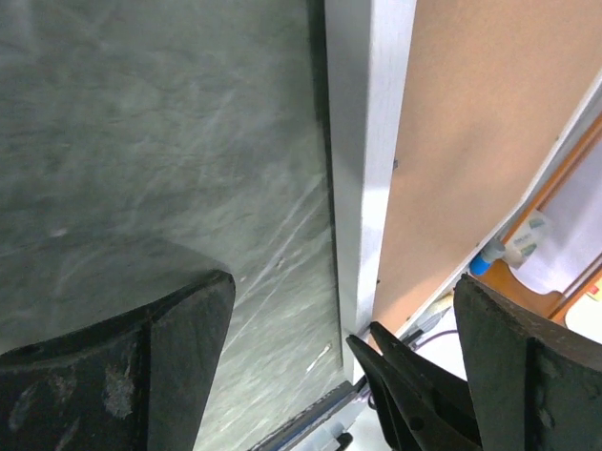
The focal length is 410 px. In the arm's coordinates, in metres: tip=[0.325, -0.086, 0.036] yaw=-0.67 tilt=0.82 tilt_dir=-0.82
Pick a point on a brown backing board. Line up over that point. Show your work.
Brown backing board: pixel (508, 54)
Spot straight below the gripper: (284, 230)
Error right in the picture ≈ 0.145 m
Error up in the picture ≈ 0.009 m
Picture right, in the arm's axes = (cos(yaw), sin(yaw)) = (cos(-0.67), sin(-0.67)) = (0.784, -0.621)
Picture up, in the arm's axes = (-sin(yaw), cos(yaw)) = (0.621, 0.784)
Move = error right × picture right + error up × picture up = 0.145 × (0.784, -0.621) + 0.009 × (0.621, 0.784) = (0.119, -0.083) m
Goal = tip + move = (0.325, -0.086) + (0.119, -0.083) = (0.444, -0.169) m
Length of the move = √(0.119² + (-0.083)²) = 0.145 m
Lined up already (within 0.02 m)? 0.145 ≥ 0.02, so no
